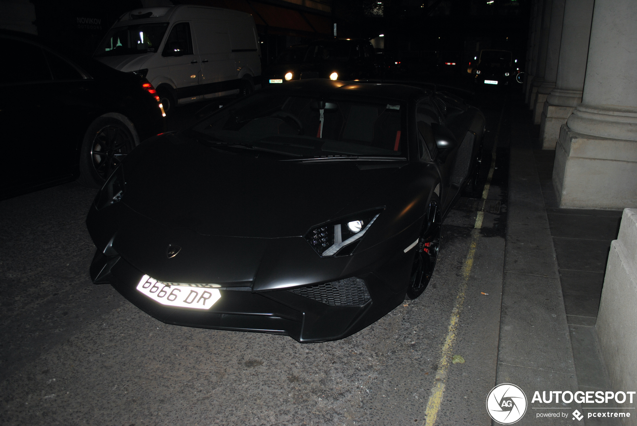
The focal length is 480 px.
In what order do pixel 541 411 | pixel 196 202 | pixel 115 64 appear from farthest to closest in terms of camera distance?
1. pixel 115 64
2. pixel 196 202
3. pixel 541 411

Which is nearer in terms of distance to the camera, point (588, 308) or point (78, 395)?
point (78, 395)

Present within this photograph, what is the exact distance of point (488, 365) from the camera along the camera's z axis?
2.61 meters

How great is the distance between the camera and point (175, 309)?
2355 mm

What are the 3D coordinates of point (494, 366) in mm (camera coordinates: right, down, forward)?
(965, 838, 2604)

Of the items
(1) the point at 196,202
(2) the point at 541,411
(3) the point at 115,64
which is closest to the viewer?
(2) the point at 541,411

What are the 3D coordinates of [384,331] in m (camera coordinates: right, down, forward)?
(0.40, 0.72, 2.90)

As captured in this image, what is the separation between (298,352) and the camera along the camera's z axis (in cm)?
269

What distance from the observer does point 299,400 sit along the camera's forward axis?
7.52 feet

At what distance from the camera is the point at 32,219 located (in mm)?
4465

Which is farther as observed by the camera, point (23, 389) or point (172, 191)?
point (172, 191)

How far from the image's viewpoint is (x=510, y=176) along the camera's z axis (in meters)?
6.42

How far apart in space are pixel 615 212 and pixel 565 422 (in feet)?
11.8

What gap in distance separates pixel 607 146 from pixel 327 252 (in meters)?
4.06

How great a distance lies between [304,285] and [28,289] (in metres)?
2.14

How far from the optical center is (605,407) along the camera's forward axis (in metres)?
2.24

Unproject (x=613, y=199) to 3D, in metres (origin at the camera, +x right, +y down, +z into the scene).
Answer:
(3.10, -0.14, 5.02)

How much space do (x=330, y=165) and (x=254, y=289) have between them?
113cm

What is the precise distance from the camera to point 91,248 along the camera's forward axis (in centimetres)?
392

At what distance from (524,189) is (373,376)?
4204 mm

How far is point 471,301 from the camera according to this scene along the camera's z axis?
10.8ft

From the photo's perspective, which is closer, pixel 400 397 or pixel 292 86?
pixel 400 397

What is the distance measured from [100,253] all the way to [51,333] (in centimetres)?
53
